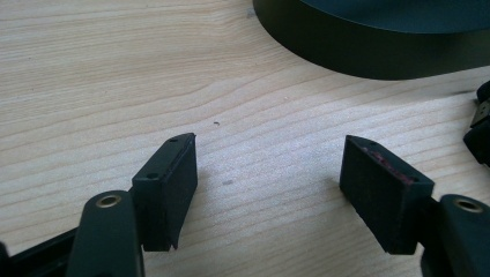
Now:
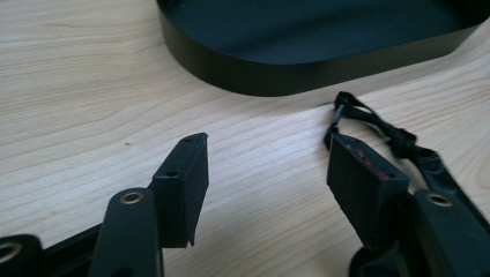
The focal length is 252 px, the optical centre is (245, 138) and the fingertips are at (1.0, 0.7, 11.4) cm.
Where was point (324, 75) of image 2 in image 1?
[459, 55]
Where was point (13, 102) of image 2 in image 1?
[102, 70]
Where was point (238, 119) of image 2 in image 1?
[346, 104]
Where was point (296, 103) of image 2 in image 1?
[420, 89]
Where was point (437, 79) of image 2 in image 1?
out of view
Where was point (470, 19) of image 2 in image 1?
out of view
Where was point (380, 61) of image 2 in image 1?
out of view
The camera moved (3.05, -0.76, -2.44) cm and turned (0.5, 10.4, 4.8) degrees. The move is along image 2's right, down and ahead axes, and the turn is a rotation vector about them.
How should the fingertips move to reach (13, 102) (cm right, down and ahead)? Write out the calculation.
Same point in image 1: (102, 70)
Lens distortion: small
Corrected for the turn = (102, 70) rotated by (-0.5, -10.4, -4.8) degrees = (28, 79)
Disparity in y = 79 - 102 = -23 px
Pixels from centre = 79 - 138 = -59 px
Depth = (focal length * move down - pixels from centre * move ahead) / disparity = (252 * (-0.76) - (-59) * (-2.44)) / (-23) = (-191.52 - 143.96) / (-23) = -335.48 / (-23) = 14.6 cm
Right of the camera ≈ -13.6 cm
Down from the camera ≈ -2.2 cm
From the fingertips = (right, down, depth) - fingertips = (-13.6, -2.2, 14.6) - (1.0, 0.7, 11.4) = (-14.6, -2.9, 3.2) cm
If I closed now, would that point be between the fingertips? no
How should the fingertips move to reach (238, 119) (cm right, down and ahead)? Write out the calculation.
Same point in image 1: (346, 104)
Lens distortion: small
Corrected for the turn = (346, 104) rotated by (-0.5, -10.4, -4.8) degrees = (293, 102)
Disparity in x = 293 - 238 = 55 px
Pixels from centre = 293 - 245 = 48 px
Depth = (focal length * move right - pixels from centre * move ahead) / disparity = (252 * 3.05 - 48 * (-2.44)) / 55 = (768.6 - (-117.12)) / 55 = 885.72 / 55 = 16.1 cm
Right of the camera = (x - centre x) * depth / focal length = (238 - 245) * 16.1 / 252 = -0.4 cm
Down from the camera = (y - centre y) * depth / focal length = (119 - 138) * 16.1 / 252 = -1.2 cm
From the fingertips = (right, down, depth) - fingertips = (-0.4, -1.2, 16.1) - (1.0, 0.7, 11.4) = (-1.4, -1.9, 4.7) cm
If I closed now, would that point be between the fingertips? no
